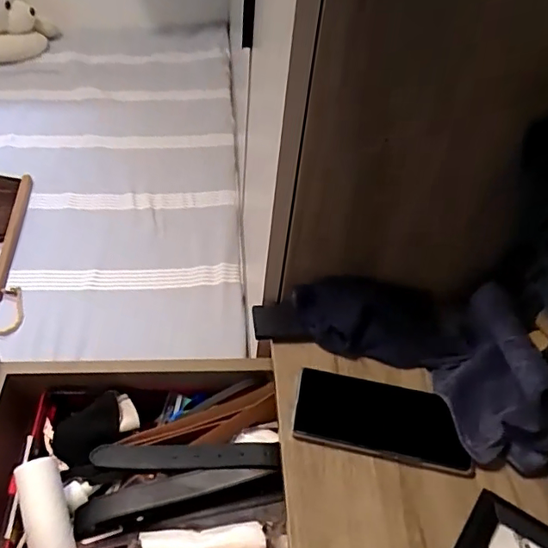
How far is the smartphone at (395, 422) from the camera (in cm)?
51.1
